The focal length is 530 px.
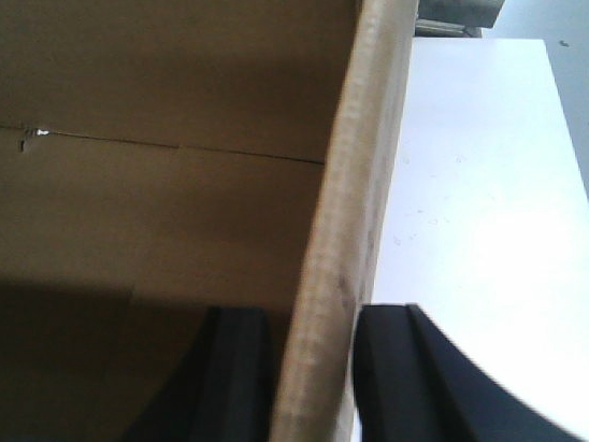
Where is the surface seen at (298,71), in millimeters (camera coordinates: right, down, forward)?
(2, -79, 275)

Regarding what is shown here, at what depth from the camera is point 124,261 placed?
349 millimetres

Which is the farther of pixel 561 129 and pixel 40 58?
pixel 561 129

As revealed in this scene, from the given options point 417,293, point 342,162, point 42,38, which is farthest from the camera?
point 417,293

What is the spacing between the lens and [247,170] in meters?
0.371

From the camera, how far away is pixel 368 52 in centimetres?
11.8

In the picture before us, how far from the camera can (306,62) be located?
265 millimetres

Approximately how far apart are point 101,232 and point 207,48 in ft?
0.511

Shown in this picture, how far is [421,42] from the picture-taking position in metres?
0.732

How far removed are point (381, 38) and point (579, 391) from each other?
1.488 ft

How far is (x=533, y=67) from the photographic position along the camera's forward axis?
2.266 feet

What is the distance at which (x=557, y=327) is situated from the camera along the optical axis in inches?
19.50

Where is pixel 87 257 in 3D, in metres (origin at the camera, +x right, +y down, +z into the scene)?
(-0.135, 0.024, 0.351)

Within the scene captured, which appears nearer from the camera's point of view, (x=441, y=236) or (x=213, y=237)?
(x=213, y=237)

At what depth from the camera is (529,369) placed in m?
0.478

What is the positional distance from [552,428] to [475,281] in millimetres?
482

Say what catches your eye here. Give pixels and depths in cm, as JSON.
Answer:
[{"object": "grey metal rail", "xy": [460, 4], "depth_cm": 75.4}]

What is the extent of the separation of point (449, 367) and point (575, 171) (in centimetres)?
56.7
